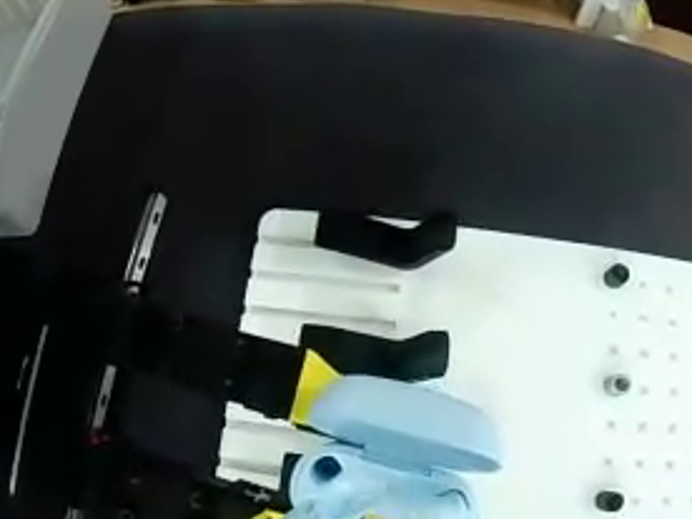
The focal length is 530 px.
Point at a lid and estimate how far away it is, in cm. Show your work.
Position in the image: (404, 424)
Edge pixels: (313, 404), (496, 445)
Apparent size = sqrt((496 - 313)^2 + (445 - 404)^2) = 188 px
Real size ≈ 4.5 cm
Depth = focal length * real size / apparent size = 530 * 4.5 / 188 = 12.7 cm
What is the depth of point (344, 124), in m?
0.307
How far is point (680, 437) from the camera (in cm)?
24.2
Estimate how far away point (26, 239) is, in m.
0.305
